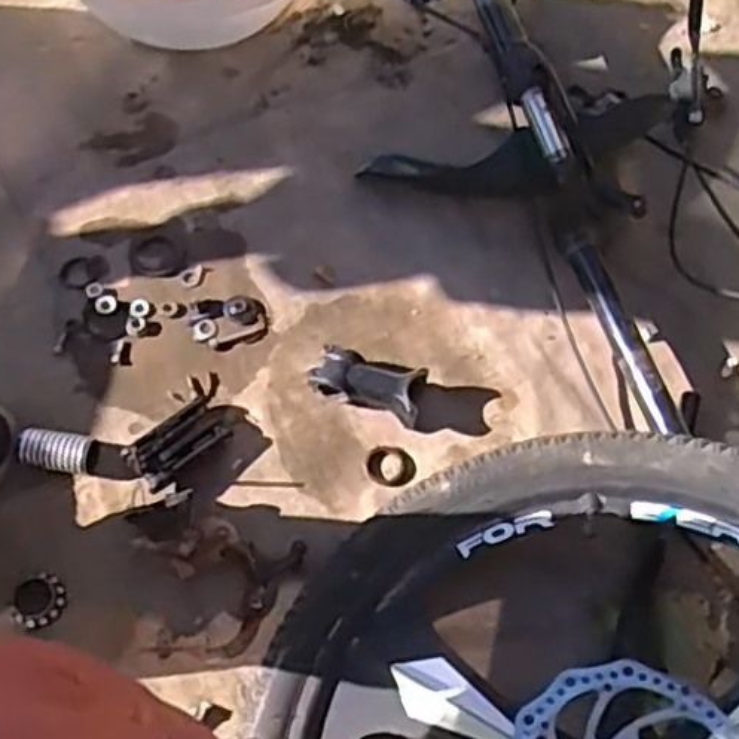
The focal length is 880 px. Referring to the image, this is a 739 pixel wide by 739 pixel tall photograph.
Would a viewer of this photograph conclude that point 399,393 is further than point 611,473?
Yes

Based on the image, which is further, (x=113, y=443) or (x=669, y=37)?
(x=669, y=37)

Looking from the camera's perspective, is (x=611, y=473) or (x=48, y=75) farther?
(x=48, y=75)

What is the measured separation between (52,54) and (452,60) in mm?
416

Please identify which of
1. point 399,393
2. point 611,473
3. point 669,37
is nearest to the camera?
point 611,473

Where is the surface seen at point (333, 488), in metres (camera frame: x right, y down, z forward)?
(-0.031, 0.102, 0.757)

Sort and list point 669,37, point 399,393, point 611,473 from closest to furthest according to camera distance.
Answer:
point 611,473 → point 399,393 → point 669,37

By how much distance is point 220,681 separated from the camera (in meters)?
0.687

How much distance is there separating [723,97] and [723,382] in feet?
1.074

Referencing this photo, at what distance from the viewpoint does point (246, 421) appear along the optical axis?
768mm

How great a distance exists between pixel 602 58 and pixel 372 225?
32.0 centimetres

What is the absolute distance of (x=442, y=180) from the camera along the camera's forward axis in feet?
2.798

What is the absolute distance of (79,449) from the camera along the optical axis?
2.409 ft

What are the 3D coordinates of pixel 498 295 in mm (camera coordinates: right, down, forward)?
(123, -71, 842)

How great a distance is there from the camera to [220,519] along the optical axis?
0.718 m

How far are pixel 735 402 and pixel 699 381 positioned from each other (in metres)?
0.037

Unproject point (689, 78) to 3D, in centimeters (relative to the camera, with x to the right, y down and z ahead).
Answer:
(32.2, -29.3, 89.5)

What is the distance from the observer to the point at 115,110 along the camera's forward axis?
87.8cm

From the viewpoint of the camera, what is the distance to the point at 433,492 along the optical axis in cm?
70.0

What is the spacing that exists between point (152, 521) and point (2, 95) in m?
0.468

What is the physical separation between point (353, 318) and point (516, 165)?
208 mm

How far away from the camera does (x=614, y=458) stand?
0.683 meters

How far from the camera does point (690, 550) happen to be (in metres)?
0.754
